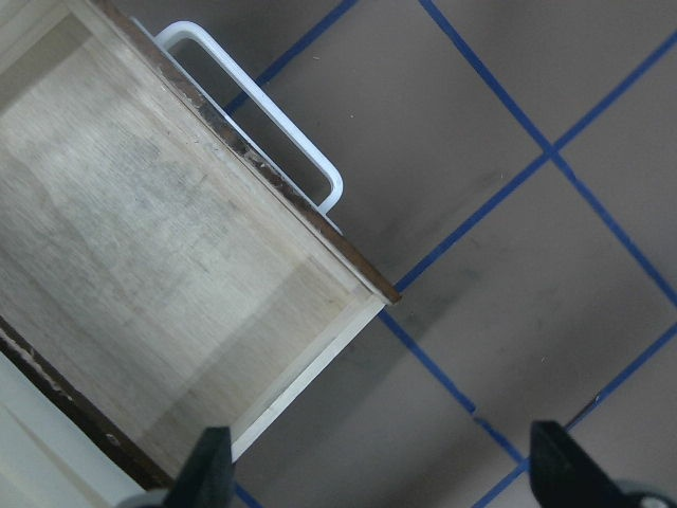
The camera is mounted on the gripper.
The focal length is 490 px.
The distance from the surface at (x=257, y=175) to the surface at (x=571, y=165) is 34.3 cm.
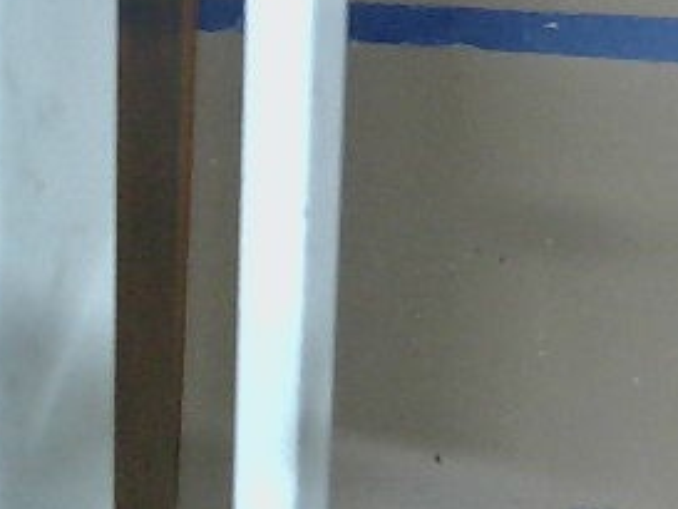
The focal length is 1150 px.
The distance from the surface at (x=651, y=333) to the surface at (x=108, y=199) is 15.4 cm.
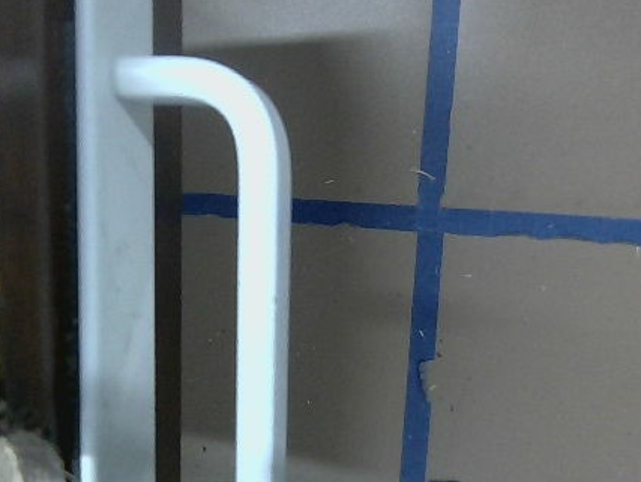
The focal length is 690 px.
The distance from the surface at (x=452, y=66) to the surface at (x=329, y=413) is 14.4 cm.
